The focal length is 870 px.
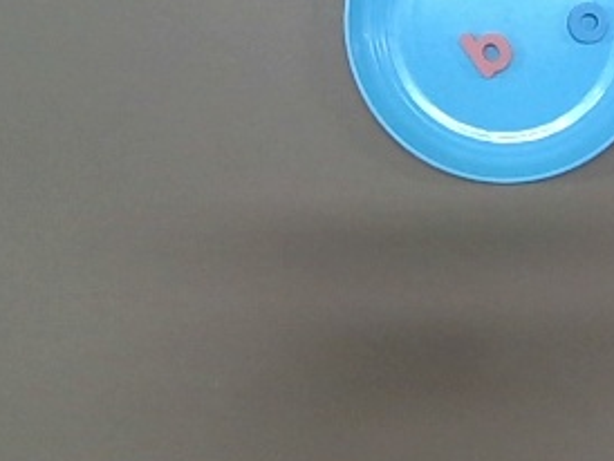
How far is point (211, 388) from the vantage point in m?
0.627

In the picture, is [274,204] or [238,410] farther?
[238,410]

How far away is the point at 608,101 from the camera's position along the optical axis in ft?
1.701

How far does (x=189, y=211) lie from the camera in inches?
23.71

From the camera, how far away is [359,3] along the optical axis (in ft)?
1.737

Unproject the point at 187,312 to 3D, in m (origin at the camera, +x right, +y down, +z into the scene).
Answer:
(-0.078, 0.055, 0.619)

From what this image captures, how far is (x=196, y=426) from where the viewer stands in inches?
25.04

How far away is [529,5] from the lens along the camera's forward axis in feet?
1.710

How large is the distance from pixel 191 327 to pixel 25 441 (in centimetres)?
15.0

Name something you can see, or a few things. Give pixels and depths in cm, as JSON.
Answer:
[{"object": "blue plate", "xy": [411, 70], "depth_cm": 54.3}]

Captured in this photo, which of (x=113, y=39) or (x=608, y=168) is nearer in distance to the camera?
(x=608, y=168)

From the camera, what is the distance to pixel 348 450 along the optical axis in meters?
0.617

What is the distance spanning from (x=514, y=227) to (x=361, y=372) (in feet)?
0.475

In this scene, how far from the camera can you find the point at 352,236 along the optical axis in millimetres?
583

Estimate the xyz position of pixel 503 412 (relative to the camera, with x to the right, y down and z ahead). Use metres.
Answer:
(0.134, 0.125, 0.589)

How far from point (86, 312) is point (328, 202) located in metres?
0.186

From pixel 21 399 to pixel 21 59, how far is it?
0.777 ft
